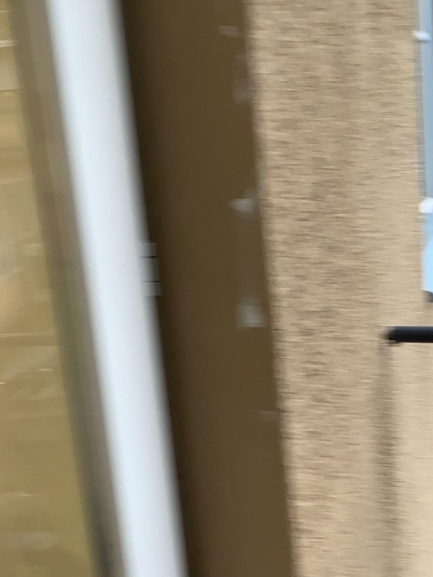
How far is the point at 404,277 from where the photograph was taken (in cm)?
205

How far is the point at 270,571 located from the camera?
102cm

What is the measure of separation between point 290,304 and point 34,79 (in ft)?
1.32

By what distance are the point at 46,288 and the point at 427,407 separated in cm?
143

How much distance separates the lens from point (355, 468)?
4.63 ft

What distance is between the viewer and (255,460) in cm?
99

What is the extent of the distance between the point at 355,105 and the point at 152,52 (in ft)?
2.04

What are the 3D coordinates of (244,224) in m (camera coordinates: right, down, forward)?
(0.03, -0.07, 0.94)

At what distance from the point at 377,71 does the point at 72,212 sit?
1113 mm

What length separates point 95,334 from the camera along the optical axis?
86 cm

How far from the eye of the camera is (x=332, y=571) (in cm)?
115

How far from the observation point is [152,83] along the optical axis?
3.04 feet

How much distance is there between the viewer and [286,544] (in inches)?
39.3

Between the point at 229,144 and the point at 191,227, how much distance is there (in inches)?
4.1

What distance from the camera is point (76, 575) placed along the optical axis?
46.3 inches

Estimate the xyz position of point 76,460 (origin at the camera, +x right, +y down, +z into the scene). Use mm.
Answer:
(-154, 189, 886)

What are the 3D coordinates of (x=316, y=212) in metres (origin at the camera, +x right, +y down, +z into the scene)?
(0.13, -0.10, 1.06)
